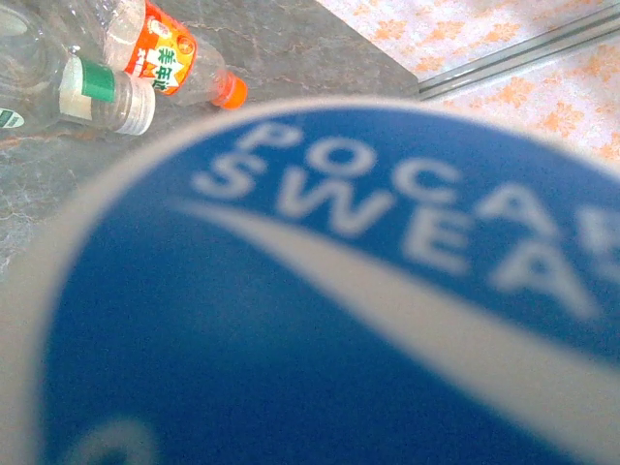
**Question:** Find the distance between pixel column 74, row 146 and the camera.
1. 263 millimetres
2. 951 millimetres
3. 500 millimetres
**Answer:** 1. 263 millimetres

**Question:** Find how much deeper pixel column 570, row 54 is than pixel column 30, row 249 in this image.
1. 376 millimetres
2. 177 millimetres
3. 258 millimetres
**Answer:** 1. 376 millimetres

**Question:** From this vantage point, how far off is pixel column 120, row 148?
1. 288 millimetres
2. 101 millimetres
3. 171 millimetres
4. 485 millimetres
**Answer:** 1. 288 millimetres

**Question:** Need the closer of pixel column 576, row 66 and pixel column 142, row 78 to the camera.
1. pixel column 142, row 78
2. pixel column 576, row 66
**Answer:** 1. pixel column 142, row 78

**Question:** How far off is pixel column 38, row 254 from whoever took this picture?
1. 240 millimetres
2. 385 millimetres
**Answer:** 1. 240 millimetres

